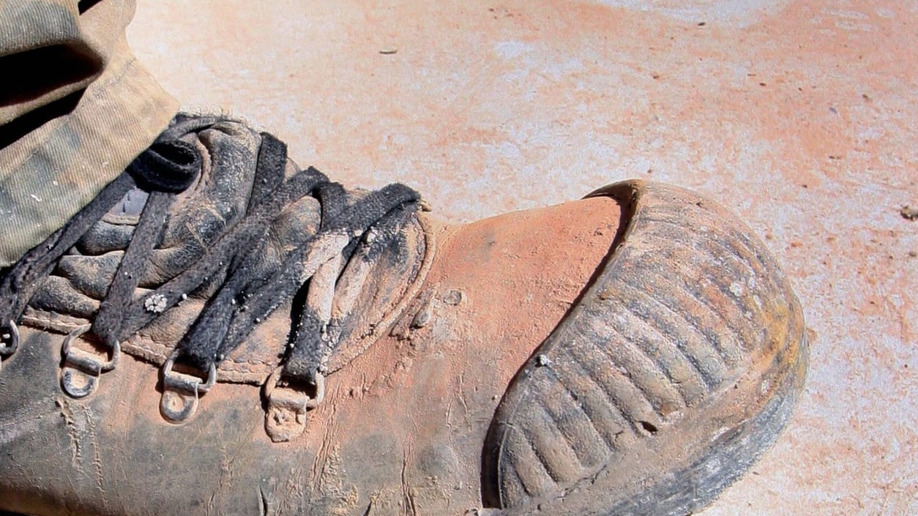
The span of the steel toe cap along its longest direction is 9.6 cm.
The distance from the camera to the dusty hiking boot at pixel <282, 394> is 42.6 cm.
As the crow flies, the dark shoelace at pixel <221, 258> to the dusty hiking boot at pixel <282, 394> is 4.4 cm.
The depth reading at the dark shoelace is 44.2 cm.
